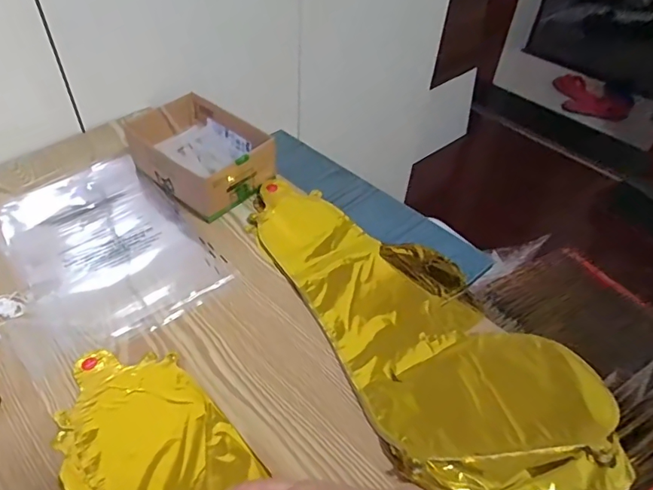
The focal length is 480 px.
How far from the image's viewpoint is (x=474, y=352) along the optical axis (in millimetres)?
497

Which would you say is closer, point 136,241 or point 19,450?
point 19,450

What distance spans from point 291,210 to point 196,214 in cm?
12.3

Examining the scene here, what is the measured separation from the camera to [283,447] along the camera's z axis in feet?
1.367

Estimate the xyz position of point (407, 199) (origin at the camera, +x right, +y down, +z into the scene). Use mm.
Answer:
(203, -118, 1305)

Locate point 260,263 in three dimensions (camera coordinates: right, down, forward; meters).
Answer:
(-0.081, 0.022, 0.568)

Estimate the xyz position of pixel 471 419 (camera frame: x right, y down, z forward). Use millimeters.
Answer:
(127, 158, 449)

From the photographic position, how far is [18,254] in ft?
1.785

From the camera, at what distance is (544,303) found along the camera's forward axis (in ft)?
2.933

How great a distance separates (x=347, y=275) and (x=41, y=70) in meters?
0.539

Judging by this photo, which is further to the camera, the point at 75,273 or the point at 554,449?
the point at 75,273

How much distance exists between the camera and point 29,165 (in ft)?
2.259

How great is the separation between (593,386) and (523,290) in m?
0.416

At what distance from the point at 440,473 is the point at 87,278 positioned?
0.415 meters

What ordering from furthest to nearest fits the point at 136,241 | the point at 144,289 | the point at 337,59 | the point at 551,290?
the point at 337,59, the point at 551,290, the point at 136,241, the point at 144,289

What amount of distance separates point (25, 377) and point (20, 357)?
26mm

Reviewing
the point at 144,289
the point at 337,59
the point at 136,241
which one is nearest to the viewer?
the point at 144,289

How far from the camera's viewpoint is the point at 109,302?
50.7cm

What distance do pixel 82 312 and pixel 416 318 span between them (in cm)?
36.1

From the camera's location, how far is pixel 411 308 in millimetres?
534

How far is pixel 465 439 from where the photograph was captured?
43.5cm

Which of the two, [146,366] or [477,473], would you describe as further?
[146,366]

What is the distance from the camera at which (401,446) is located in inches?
16.59
